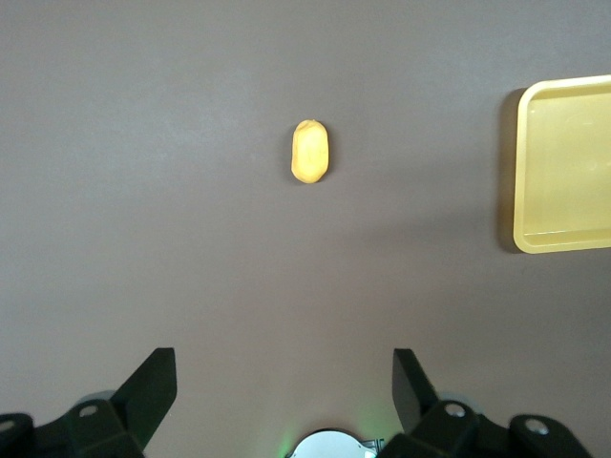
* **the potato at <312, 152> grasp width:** 5.4 centimetres
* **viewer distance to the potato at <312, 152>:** 52.7 centimetres
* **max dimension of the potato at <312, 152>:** 9.2 centimetres
